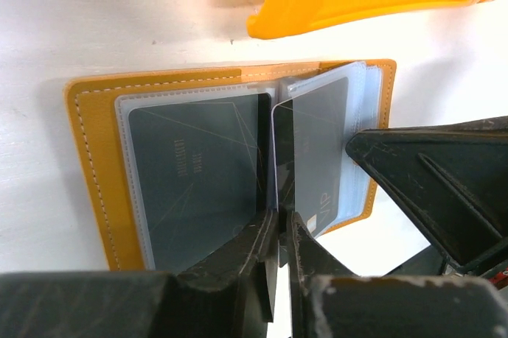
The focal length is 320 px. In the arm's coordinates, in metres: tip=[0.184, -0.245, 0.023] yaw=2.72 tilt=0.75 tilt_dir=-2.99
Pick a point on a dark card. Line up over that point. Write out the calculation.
Dark card: at (284, 155)
Spot straight below the gripper: (263, 201)
Offset right in the image ≈ 0.008 m
Offset up in the image ≈ 0.027 m
Image right, in the arm's axes = (cos(yaw), sin(yaw)) = (cos(2.72), sin(2.72)) = (-0.912, 0.409)
Image up, in the arm's axes = (-sin(yaw), cos(yaw)) = (-0.409, -0.912)
Move = offset right × image right + offset up × image up = 0.008 × (-0.912, 0.409) + 0.027 × (-0.409, -0.912) = (-0.018, -0.021) m
Target = tip + move = (0.184, -0.245) + (-0.018, -0.021) = (0.166, -0.266) m
Length of the move = √((-0.018)² + (-0.021)²) = 0.028 m
Already lined up (within 0.02 m)? 0.028 ≥ 0.02, so no
